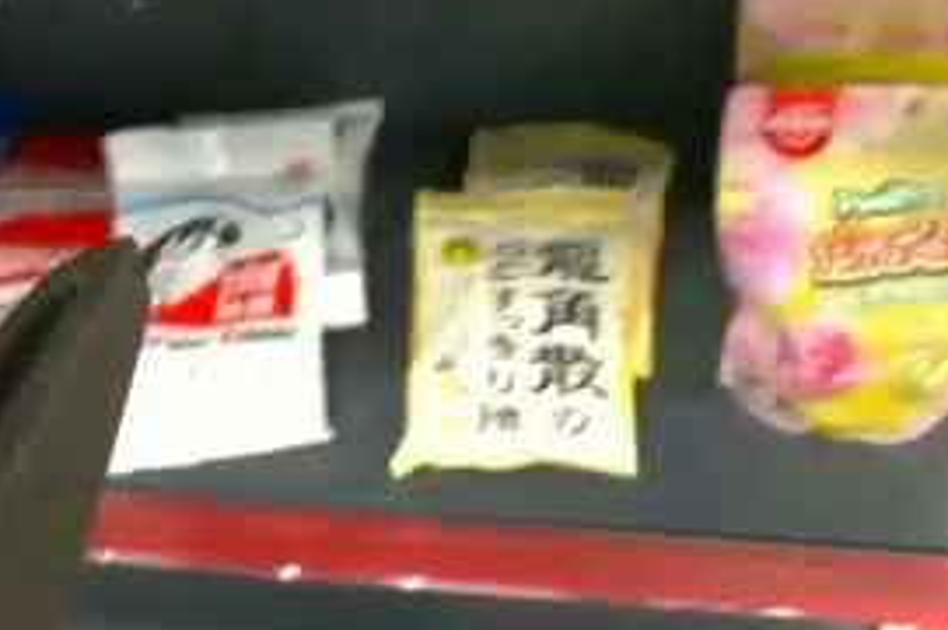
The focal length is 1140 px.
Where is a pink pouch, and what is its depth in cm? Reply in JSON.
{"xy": [911, 246], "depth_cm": 54.5}
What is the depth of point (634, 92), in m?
0.746
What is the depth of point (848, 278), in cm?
55.9
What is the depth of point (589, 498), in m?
0.622
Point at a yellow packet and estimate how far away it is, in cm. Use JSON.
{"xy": [526, 334], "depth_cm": 65.9}
